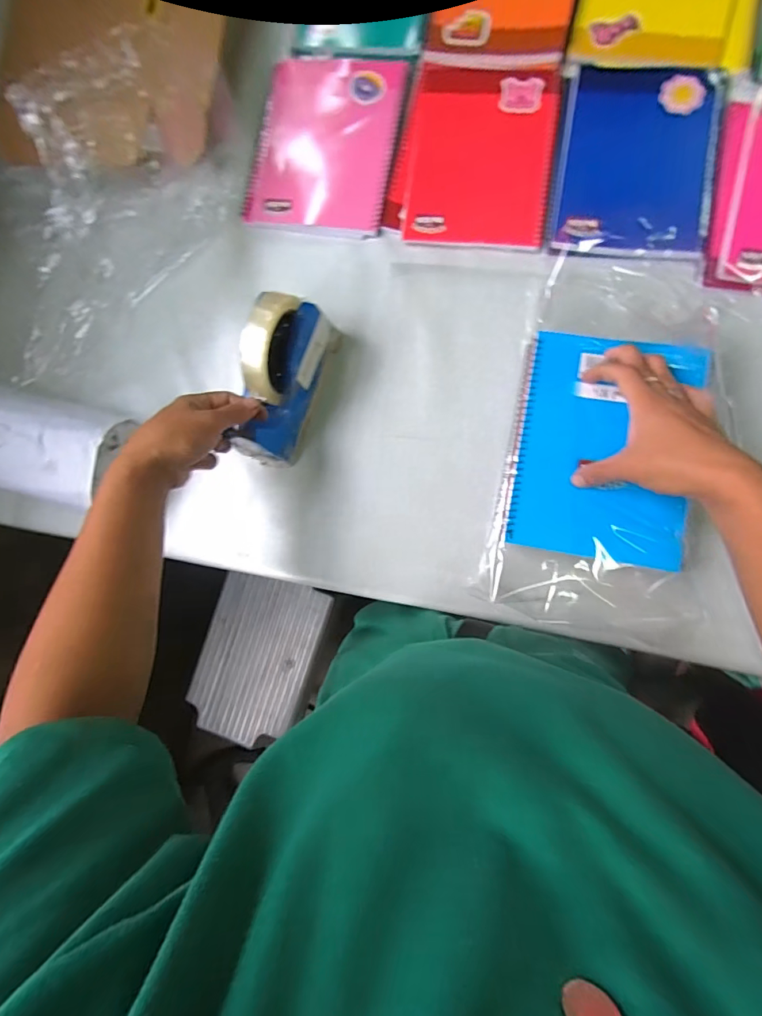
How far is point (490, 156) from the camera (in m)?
0.464
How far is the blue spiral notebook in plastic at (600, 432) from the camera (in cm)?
38.5
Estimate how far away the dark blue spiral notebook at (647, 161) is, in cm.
44.8
